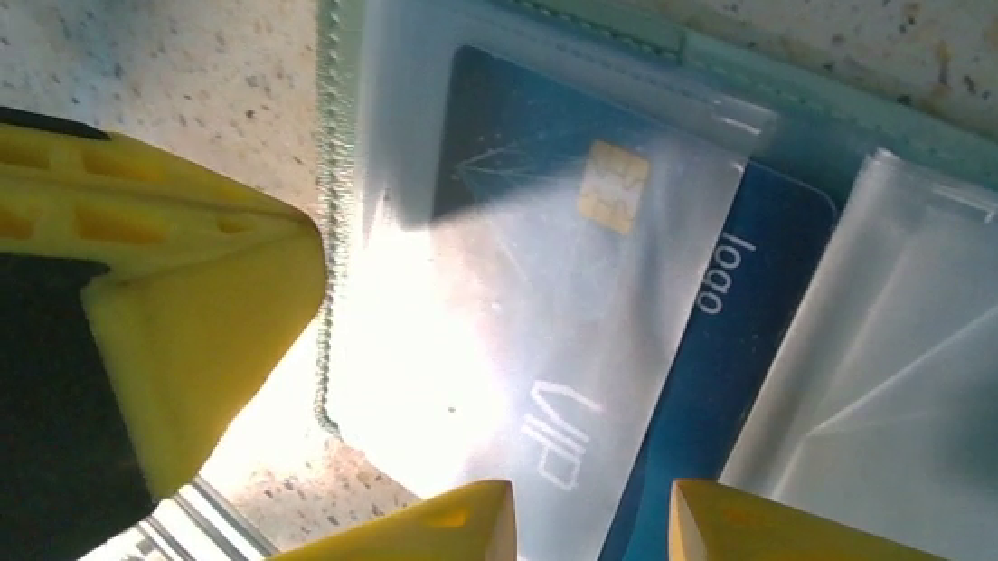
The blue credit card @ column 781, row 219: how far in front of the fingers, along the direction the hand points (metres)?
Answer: 0.008 metres.
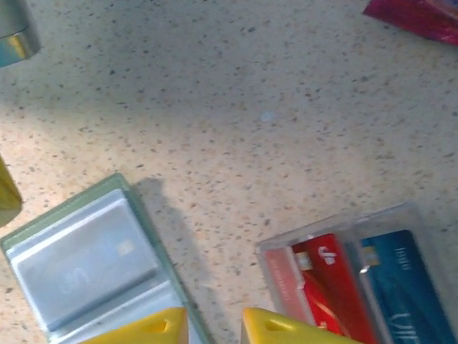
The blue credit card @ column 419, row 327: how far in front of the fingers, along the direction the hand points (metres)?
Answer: 0.068 metres.
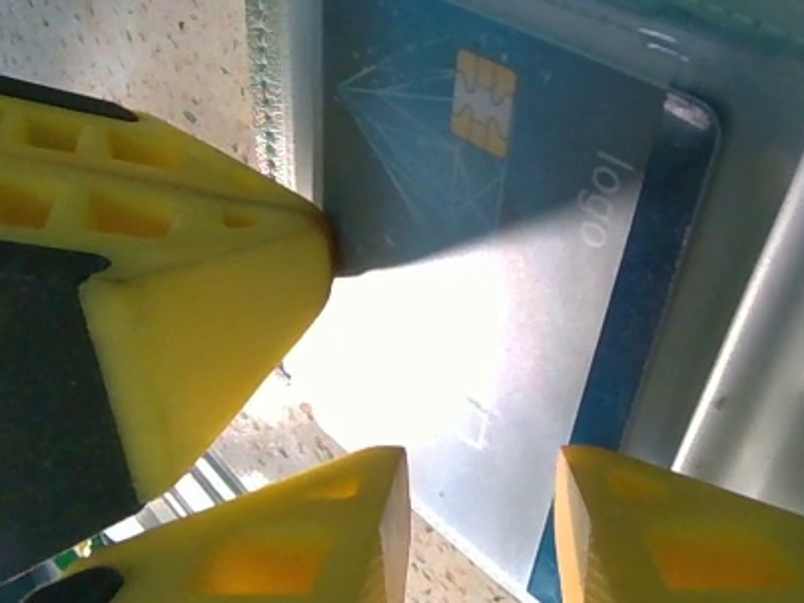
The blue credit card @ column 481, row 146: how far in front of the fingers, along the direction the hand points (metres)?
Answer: 0.017 metres.
